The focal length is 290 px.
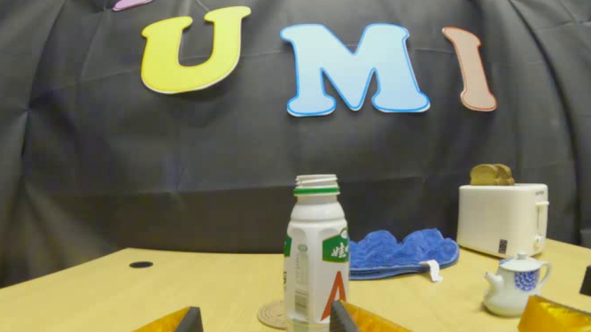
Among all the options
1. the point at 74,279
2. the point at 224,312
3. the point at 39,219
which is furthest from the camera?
the point at 39,219

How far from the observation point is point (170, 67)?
2.280 ft

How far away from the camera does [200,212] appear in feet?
2.227

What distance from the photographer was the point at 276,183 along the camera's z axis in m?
0.680

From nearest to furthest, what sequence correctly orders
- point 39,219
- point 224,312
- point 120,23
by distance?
point 224,312
point 39,219
point 120,23

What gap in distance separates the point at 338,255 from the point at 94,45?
993mm

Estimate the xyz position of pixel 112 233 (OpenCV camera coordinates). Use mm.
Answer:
(-518, 212, 662)

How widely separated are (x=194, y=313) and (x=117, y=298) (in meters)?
0.377

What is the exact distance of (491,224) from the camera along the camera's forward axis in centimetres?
51.8

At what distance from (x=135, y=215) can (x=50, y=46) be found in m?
0.782

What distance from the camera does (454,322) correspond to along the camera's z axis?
0.263 metres

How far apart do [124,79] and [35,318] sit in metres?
0.732

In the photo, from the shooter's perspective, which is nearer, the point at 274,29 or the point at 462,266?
the point at 462,266

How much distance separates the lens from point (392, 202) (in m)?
0.687

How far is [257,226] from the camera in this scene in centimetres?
67.9

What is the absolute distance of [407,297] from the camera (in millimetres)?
366

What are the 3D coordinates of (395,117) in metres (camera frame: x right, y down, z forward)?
(0.263, -0.146, 0.699)

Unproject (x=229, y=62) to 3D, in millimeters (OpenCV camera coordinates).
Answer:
(-169, -320, 701)

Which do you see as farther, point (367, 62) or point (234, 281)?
point (367, 62)

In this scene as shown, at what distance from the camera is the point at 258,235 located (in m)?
0.679

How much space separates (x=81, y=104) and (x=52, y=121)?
0.366ft

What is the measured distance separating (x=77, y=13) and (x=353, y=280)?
4.283 feet
